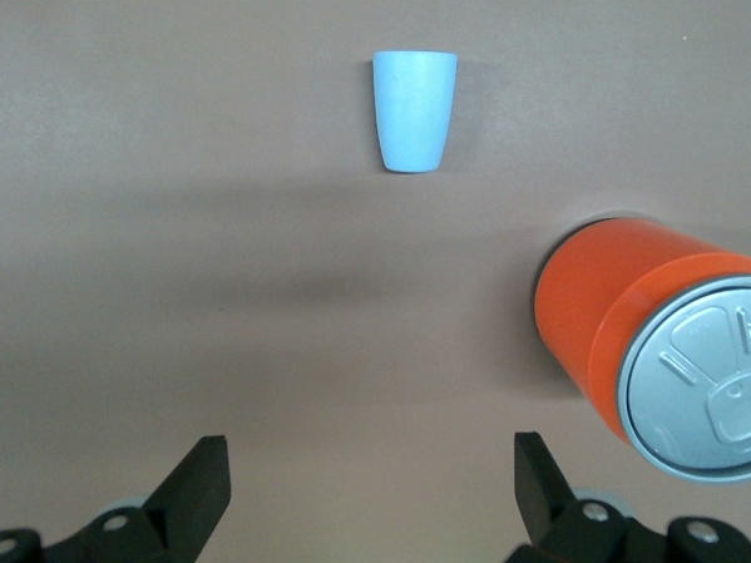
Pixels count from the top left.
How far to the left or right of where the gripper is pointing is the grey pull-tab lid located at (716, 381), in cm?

23.7 cm right

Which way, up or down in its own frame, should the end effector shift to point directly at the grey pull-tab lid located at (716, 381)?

Down

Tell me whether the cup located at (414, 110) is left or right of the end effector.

Right

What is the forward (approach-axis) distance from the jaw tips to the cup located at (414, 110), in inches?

~11.4 in

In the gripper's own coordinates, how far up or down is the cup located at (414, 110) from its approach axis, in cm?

16.4 cm up

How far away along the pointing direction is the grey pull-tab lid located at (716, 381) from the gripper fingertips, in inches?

~6.9 in

